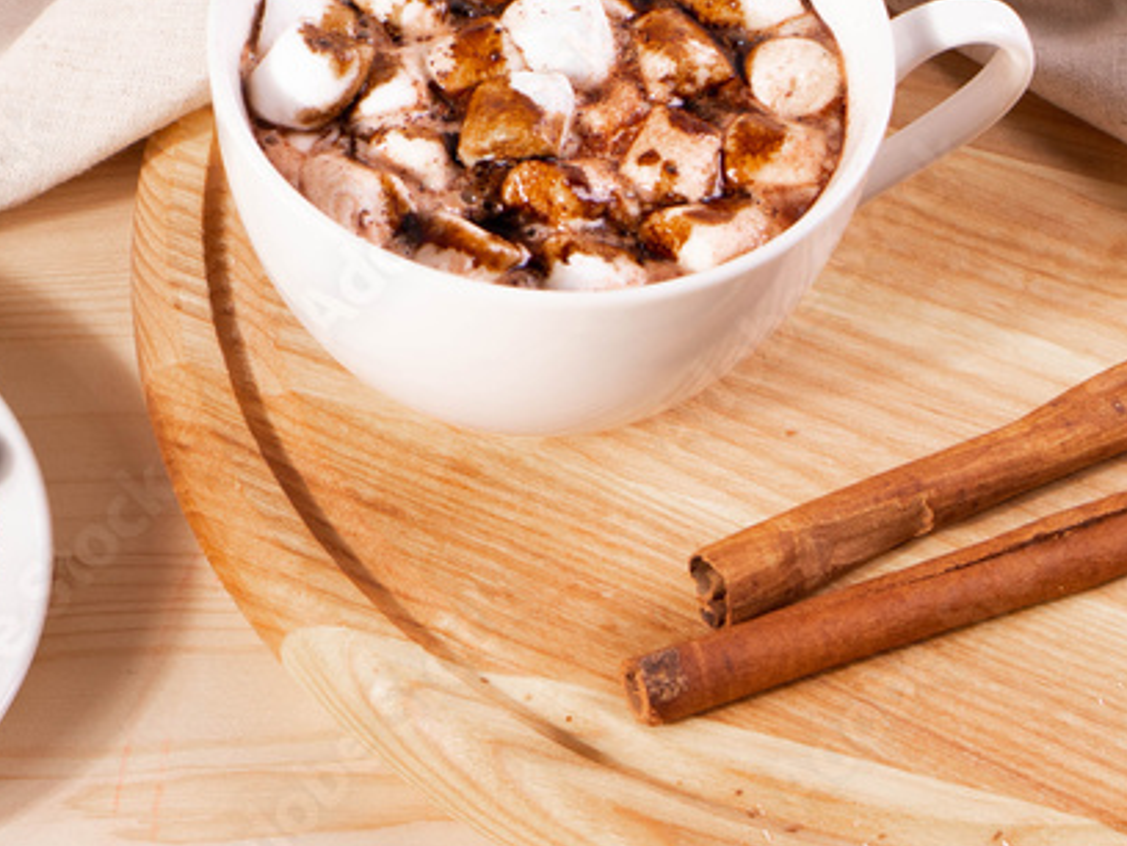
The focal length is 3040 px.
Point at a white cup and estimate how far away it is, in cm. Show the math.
Position in the image: (622, 322)
Endpoints: (252, 239), (1004, 6)
Size in pixels = √((1004 - 252)² + (239 - 6)²) = 787 px
Physical size ≈ 11.5 cm
Distance from the camera = focal length × physical size / size in pixels = 3040 × 11.5 / 787 = 44.4 cm
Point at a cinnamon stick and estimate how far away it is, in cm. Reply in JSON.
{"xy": [899, 609], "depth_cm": 44.5}
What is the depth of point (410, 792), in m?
0.45
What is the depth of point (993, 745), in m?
0.44
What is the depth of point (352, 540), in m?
0.46
